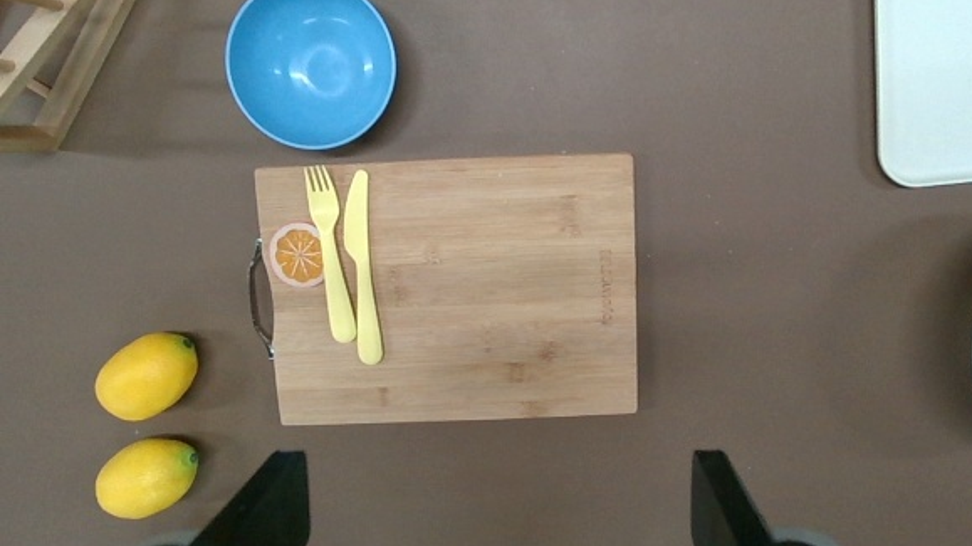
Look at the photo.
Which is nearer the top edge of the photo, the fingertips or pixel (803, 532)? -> the fingertips
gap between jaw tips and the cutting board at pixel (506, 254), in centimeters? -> 41.0
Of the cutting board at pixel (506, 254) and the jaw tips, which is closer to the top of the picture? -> the cutting board at pixel (506, 254)
